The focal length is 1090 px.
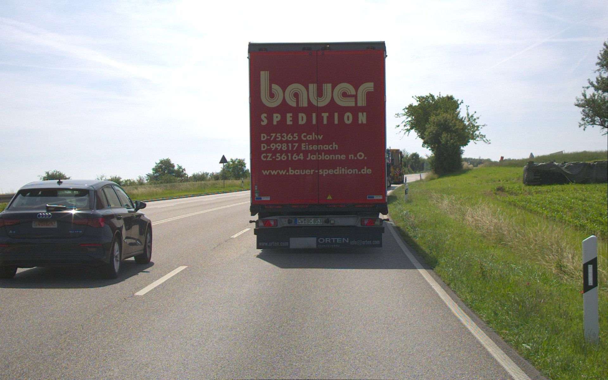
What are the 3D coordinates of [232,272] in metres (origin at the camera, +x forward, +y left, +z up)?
(16.68, 1.07, -1.32)

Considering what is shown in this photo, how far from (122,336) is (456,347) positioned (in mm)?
3095

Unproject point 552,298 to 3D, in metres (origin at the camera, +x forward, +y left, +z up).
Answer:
(12.70, -2.93, -1.31)

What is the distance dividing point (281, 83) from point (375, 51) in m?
1.79

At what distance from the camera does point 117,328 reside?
10.7 meters

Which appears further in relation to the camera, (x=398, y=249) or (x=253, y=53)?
(x=398, y=249)

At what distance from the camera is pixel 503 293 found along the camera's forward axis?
13.3 metres

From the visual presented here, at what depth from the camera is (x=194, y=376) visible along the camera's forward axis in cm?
816

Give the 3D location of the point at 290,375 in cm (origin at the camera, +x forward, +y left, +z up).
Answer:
(816, 9, -141)

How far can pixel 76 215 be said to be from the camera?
553 inches

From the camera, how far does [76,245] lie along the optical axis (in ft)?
46.3

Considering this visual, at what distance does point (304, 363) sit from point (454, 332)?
2.18m

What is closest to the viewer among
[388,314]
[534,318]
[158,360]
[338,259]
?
[158,360]

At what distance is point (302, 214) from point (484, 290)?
883cm

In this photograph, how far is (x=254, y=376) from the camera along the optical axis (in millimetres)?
8185

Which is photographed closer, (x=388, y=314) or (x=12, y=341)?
(x=12, y=341)

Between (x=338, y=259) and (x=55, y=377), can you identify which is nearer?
(x=55, y=377)

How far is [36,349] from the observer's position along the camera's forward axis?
9384 millimetres

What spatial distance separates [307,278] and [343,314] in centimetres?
409

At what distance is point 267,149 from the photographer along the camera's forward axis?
1980 cm

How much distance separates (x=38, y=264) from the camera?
46.0ft

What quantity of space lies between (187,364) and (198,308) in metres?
3.60

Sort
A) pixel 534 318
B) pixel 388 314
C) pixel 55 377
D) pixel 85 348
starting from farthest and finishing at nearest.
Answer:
pixel 388 314 → pixel 534 318 → pixel 85 348 → pixel 55 377
